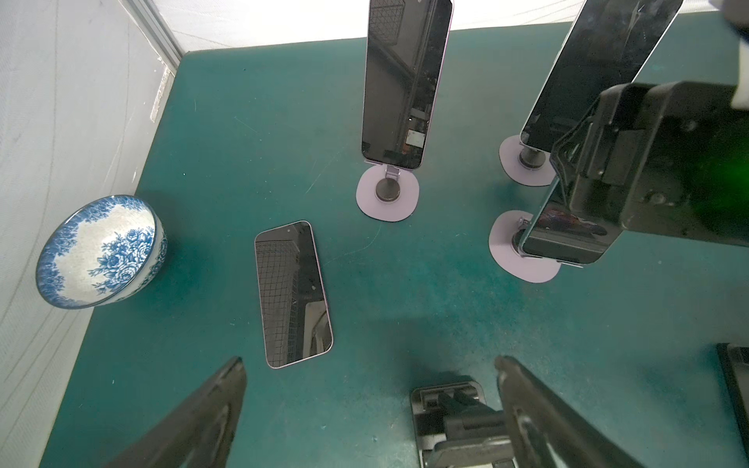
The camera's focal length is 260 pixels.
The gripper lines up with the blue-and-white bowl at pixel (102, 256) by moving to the left.
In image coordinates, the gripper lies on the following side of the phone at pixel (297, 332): right.
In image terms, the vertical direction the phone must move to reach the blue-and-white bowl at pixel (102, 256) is up.
